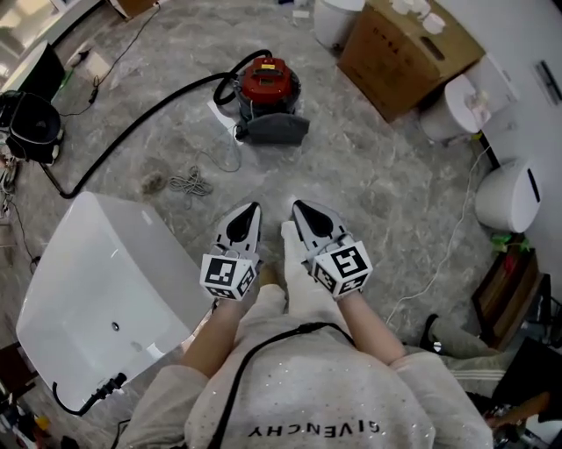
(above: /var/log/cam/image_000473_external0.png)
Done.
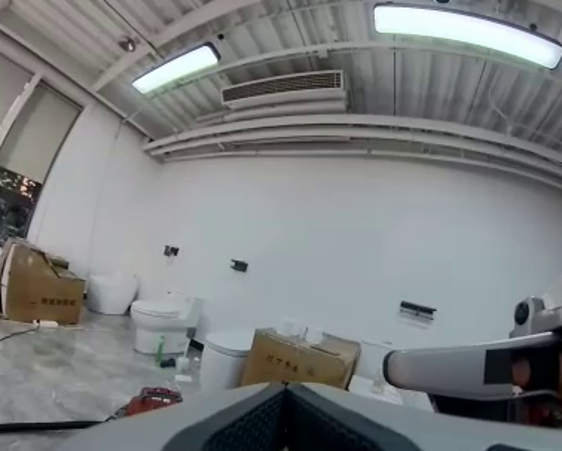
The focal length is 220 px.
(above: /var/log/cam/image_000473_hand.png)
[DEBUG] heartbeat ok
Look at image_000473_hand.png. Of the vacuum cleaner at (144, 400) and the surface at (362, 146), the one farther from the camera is the surface at (362, 146).
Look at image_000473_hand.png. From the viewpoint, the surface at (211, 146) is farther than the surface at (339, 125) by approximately 1.14m.
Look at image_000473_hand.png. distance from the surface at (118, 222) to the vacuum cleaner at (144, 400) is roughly 3.48m
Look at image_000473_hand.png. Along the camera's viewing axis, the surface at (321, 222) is 2.26m out.
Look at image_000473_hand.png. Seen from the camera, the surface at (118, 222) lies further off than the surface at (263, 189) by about 0.47m.
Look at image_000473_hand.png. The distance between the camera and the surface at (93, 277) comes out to 2.44m.
